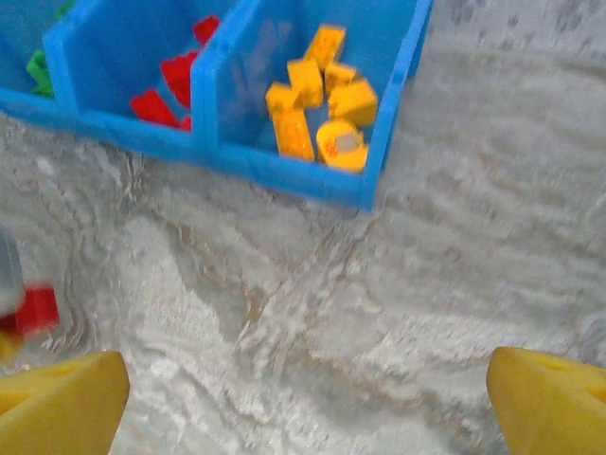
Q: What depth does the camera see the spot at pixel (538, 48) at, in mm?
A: ~439 mm.
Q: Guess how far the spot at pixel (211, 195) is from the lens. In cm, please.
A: ~37.1 cm.
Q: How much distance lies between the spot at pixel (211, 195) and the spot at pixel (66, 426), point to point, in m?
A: ~0.310 m.
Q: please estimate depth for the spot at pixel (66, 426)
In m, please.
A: ~0.072 m.
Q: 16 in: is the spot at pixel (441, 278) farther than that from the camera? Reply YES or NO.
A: NO.
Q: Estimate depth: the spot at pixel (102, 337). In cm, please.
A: ~31.3 cm.
